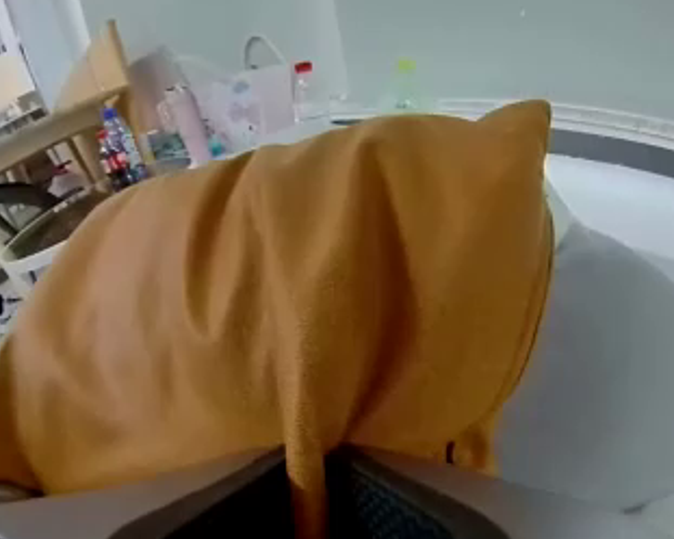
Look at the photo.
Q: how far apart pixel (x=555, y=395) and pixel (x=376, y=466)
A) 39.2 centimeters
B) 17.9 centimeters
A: B
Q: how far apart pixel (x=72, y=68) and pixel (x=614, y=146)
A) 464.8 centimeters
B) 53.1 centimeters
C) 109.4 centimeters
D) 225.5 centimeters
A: D
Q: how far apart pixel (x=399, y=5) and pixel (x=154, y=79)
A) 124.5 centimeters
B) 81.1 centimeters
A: A
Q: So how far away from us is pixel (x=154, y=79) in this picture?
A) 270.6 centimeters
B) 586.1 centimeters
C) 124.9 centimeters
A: C
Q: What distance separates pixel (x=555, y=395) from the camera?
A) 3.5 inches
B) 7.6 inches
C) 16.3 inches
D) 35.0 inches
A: B
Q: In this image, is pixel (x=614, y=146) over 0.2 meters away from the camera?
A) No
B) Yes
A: B
